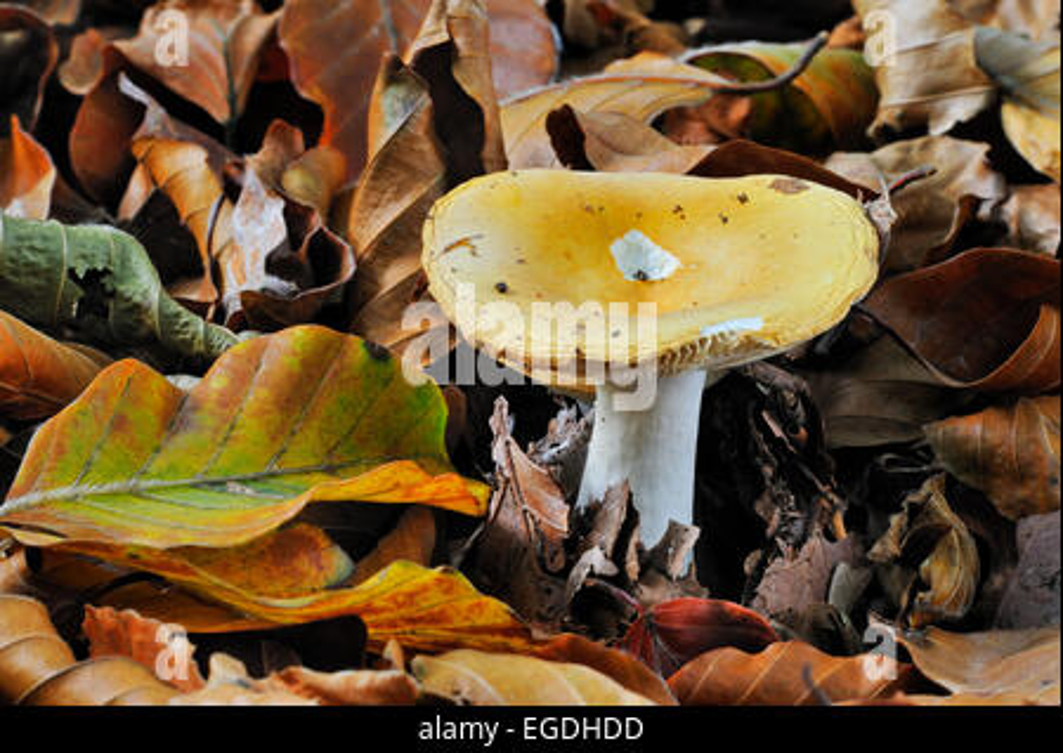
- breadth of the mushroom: 7.6 centimetres
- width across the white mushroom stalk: 2.0 centimetres
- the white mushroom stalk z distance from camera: 31.7 centimetres
